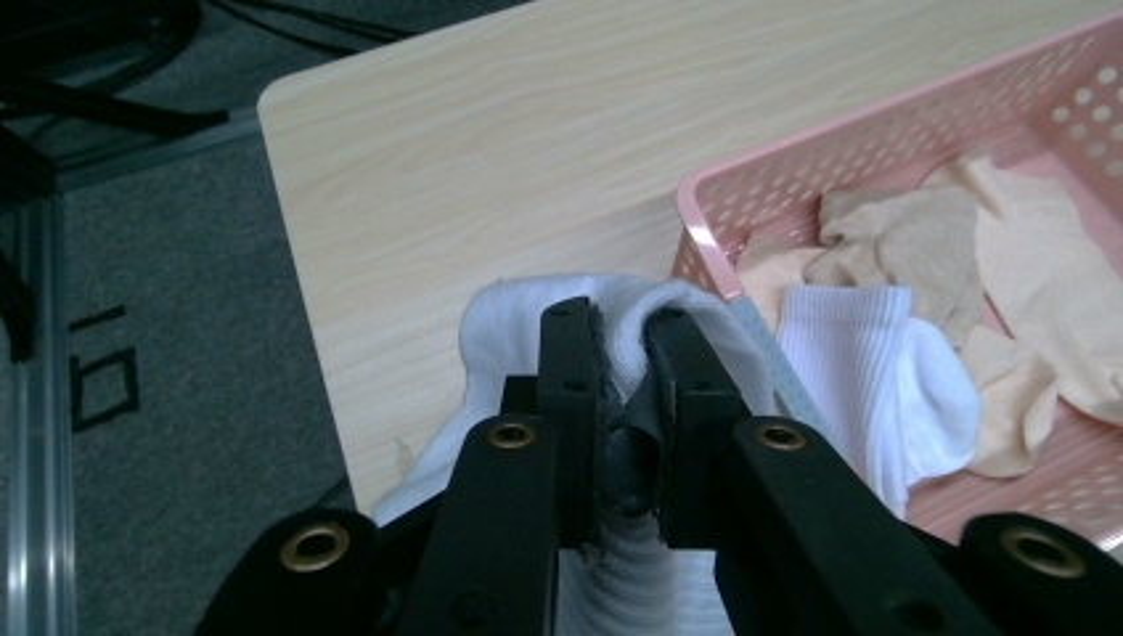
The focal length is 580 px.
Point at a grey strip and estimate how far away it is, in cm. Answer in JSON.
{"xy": [41, 512], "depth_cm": 91.9}
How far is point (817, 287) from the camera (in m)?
0.310
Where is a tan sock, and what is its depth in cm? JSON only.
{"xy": [1013, 374], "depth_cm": 31.1}
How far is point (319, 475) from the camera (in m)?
0.938
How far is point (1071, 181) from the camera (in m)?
0.365
